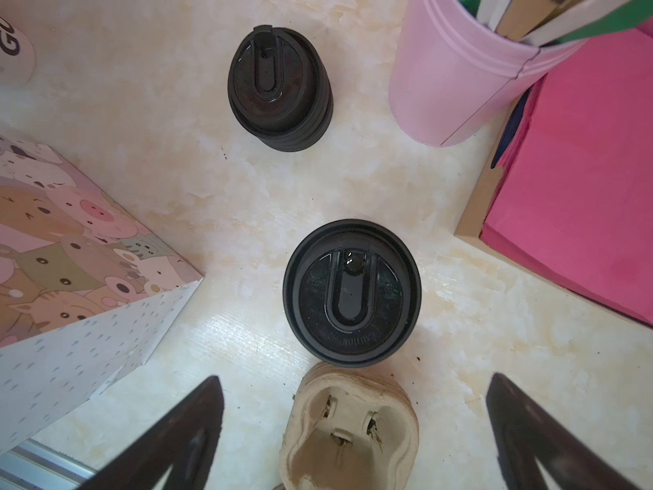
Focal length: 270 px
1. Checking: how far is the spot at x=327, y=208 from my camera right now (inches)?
Close to 11.2 inches.
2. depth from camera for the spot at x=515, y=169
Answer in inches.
Maybe 8.6 inches.
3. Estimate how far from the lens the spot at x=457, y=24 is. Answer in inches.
Maybe 5.0 inches.
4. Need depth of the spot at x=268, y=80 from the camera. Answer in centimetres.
22.3 centimetres.
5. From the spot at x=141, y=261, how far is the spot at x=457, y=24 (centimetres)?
I'd say 28.3 centimetres.
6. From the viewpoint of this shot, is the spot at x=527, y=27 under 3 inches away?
No
